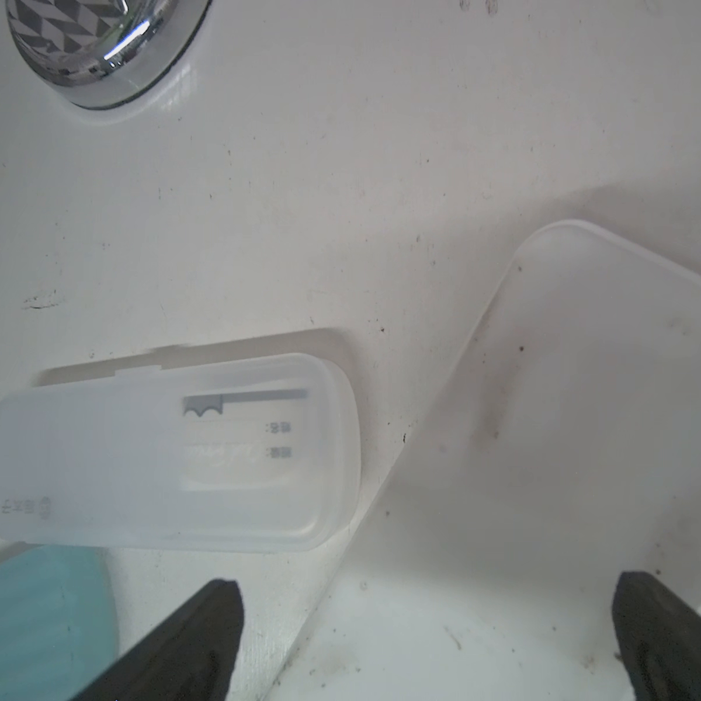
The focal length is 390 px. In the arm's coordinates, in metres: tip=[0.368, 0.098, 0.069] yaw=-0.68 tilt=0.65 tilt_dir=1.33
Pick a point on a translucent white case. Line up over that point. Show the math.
Translucent white case: pixel (170, 455)
Spot straight below the gripper: (435, 544)
Error right in the image ≈ -0.127 m
Error up in the image ≈ 0.018 m
Image right, in the arm's axes = (cos(yaw), sin(yaw)) = (cos(-0.68), sin(-0.68)) = (0.778, -0.629)
Image up, in the arm's axes = (-sin(yaw), cos(yaw)) = (0.629, 0.778)
Move = error right * image right + error up * image up = -0.127 * (0.778, -0.629) + 0.018 * (0.629, 0.778) = (-0.087, 0.094) m
Target = tip + move = (0.368, 0.098) + (-0.087, 0.094) = (0.281, 0.192) m
Distance to move = sqrt((-0.087)^2 + 0.094^2) = 0.128 m
Lined up before the move (within 0.02 m)? 0.128 >= 0.02, so no
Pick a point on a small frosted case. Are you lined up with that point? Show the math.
Small frosted case: pixel (128, 462)
Spot straight below the gripper: (435, 544)
Error right in the image ≈ -0.151 m
Error up in the image ≈ 0.015 m
Image right, in the arm's axes = (cos(yaw), sin(yaw)) = (cos(-0.68), sin(-0.68)) = (0.778, -0.629)
Image up, in the arm's axes = (-sin(yaw), cos(yaw)) = (0.629, 0.778)
Move = error right * image right + error up * image up = -0.151 * (0.778, -0.629) + 0.015 * (0.629, 0.778) = (-0.108, 0.107) m
Target = tip + move = (0.368, 0.098) + (-0.108, 0.107) = (0.260, 0.205) m
Distance to move = sqrt((-0.108)^2 + 0.107^2) = 0.152 m
Lined up (within 0.02 m)? 0.152 >= 0.02, so no
